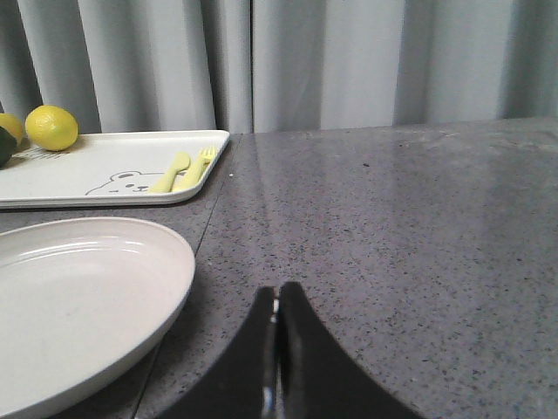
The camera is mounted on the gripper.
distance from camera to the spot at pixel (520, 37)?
Approximately 66.0 centimeters.
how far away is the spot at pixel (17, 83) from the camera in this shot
Around 70.7 centimeters.
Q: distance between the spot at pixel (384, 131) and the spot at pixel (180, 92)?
It's about 32.7 centimeters.
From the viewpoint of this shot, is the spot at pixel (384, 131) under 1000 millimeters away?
yes
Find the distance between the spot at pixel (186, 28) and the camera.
The spot at pixel (186, 28) sits about 64.3 centimeters away.
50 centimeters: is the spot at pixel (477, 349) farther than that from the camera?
no
